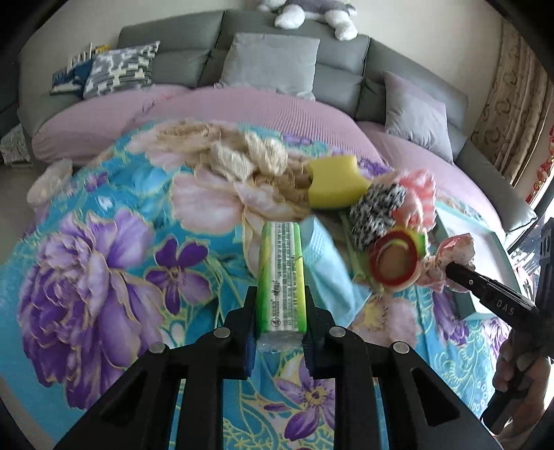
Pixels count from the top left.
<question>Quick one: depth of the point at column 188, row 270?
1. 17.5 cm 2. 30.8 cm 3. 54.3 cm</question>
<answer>1</answer>
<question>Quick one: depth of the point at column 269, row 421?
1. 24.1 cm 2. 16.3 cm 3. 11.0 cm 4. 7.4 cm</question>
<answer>3</answer>
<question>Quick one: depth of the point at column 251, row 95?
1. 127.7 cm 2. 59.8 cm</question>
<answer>2</answer>
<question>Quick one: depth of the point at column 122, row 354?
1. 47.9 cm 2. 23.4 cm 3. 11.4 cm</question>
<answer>3</answer>
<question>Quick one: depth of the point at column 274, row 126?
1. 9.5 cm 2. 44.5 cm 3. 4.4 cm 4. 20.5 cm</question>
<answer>2</answer>
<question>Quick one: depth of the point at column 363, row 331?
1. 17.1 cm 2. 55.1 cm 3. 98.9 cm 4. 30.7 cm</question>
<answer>1</answer>
